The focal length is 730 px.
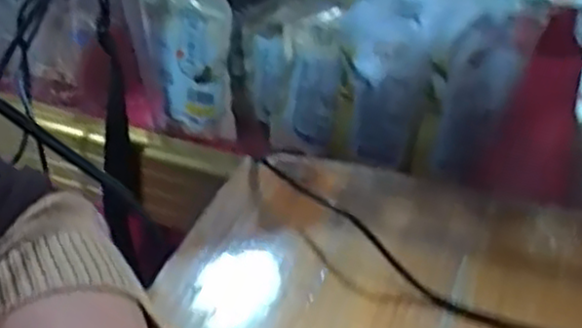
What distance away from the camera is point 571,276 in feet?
1.220

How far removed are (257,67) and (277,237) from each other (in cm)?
16.8

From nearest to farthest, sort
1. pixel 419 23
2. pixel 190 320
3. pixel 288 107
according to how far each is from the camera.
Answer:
pixel 190 320
pixel 419 23
pixel 288 107

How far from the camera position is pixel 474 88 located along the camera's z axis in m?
0.465

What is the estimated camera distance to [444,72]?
448 mm

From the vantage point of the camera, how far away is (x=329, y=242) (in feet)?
1.241

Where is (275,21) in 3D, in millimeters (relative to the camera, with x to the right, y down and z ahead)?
(-11, -95, 498)

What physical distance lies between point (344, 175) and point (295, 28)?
10.5 cm

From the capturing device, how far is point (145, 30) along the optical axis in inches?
20.29

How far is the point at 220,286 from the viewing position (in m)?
0.358

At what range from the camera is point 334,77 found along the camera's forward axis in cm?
47.7

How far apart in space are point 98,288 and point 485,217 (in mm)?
230

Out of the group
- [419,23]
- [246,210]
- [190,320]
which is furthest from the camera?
[419,23]

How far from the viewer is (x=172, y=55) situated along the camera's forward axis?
1.658ft

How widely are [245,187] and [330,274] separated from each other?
10.0cm

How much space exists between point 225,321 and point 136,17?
0.847 feet

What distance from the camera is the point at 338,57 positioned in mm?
466

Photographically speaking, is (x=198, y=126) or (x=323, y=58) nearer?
(x=323, y=58)

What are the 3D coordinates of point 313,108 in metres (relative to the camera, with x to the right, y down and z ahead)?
(0.015, -0.037, 0.499)

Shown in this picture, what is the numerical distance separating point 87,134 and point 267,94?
139mm

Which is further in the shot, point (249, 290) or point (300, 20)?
point (300, 20)

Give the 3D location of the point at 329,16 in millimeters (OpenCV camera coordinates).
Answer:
(24, -92, 469)

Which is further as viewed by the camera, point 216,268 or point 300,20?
point 300,20
